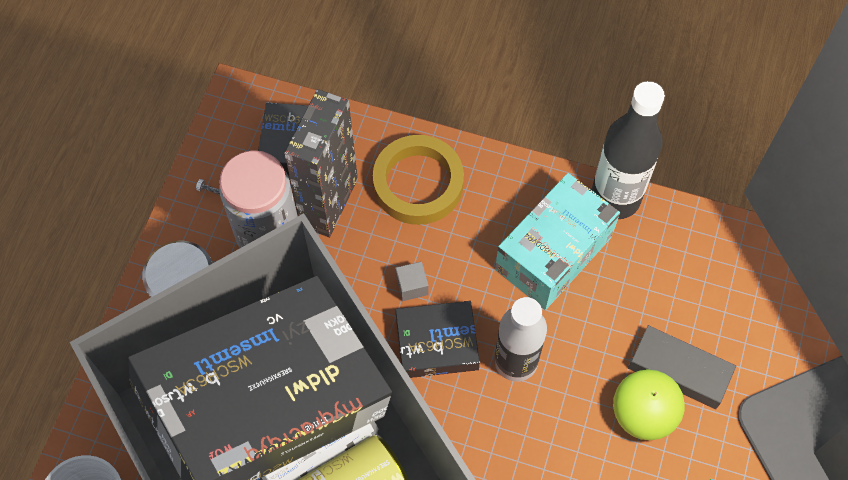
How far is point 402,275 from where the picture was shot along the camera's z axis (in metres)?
1.345

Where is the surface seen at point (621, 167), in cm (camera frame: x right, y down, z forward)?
(21.1, -7.8, 129.4)

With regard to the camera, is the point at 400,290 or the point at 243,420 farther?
the point at 400,290

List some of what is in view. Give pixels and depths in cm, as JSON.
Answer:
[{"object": "cube", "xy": [412, 281], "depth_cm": 134.2}]

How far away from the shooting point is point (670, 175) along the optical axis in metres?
2.373

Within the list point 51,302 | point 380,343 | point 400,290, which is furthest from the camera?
point 51,302

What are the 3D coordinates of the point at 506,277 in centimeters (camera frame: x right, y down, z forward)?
(9.4, 4.3, 137.1)

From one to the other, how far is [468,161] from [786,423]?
466 mm

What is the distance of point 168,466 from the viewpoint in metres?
1.286

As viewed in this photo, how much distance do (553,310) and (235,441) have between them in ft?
1.402

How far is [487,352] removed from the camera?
1.340 meters

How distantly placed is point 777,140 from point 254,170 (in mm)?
531

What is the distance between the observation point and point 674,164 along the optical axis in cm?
238.3

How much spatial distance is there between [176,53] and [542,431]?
4.825ft

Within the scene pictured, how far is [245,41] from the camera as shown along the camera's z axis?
8.206 ft

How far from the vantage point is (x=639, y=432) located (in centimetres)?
125.8

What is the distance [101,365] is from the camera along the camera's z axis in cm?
123.4

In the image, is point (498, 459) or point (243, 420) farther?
point (498, 459)
